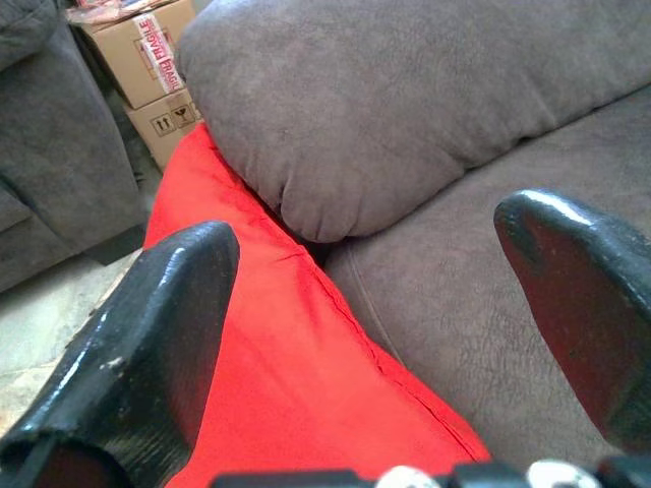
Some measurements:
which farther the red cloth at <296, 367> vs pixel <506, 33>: Pixel <506, 33>
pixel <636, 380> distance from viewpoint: 6.3cm
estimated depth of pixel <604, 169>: 31.7cm
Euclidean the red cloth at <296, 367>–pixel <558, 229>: 17.7cm
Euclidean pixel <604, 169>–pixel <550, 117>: 7.1cm
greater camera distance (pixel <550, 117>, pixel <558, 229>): Pixel <550, 117>
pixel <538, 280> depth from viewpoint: 9.0cm
